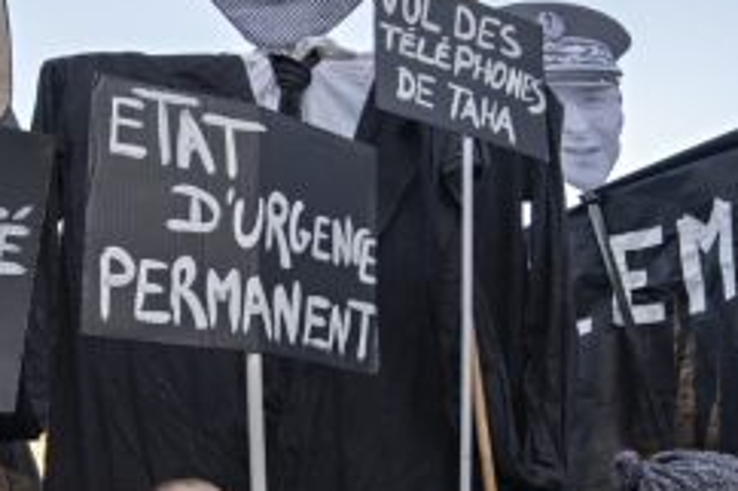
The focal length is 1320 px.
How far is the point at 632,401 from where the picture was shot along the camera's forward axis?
617 centimetres

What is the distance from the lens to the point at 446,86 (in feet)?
12.7

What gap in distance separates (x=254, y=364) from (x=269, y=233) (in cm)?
29

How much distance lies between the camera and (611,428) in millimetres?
6087

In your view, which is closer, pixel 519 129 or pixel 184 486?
pixel 184 486

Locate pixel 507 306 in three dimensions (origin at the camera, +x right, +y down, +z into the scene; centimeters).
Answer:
(45, 20, 438)

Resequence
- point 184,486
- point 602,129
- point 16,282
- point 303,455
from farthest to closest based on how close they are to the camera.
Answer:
point 602,129, point 303,455, point 184,486, point 16,282

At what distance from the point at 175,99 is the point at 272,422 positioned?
172 centimetres

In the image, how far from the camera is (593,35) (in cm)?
788

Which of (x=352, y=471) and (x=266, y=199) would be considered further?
(x=352, y=471)

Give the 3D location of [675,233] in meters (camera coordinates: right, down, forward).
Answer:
(1.38, -0.05, 6.20)

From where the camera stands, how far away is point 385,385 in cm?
417

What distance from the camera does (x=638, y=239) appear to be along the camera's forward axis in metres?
6.36

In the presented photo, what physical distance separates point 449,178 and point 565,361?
2.28ft

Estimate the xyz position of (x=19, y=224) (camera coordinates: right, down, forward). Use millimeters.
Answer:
(-635, -40, 2360)

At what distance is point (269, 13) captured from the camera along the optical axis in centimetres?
468

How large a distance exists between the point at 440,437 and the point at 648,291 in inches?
93.0

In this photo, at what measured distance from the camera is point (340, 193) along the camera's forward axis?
2.79m

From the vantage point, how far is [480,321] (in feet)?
13.7

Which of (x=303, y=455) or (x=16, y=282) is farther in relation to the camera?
(x=303, y=455)

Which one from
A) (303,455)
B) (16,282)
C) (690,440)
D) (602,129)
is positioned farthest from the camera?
(602,129)

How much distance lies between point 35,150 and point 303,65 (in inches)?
84.2

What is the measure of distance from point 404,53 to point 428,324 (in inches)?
35.8
